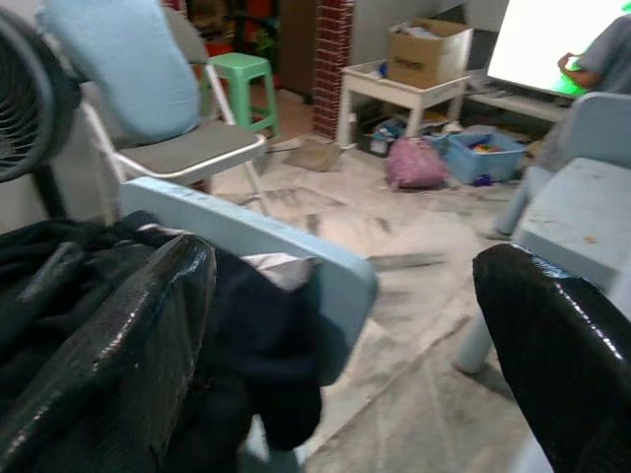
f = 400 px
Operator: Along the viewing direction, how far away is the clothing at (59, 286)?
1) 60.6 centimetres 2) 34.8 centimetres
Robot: 2)
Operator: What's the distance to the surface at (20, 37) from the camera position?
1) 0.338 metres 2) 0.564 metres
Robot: 2)
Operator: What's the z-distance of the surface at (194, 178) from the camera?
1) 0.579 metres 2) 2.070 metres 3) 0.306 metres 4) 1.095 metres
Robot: 4)
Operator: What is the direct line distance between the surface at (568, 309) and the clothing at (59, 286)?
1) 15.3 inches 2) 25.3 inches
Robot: 1)
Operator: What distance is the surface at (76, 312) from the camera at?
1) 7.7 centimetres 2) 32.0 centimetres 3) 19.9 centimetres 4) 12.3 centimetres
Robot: 2)
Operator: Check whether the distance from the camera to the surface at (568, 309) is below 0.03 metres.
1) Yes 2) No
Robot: 2)
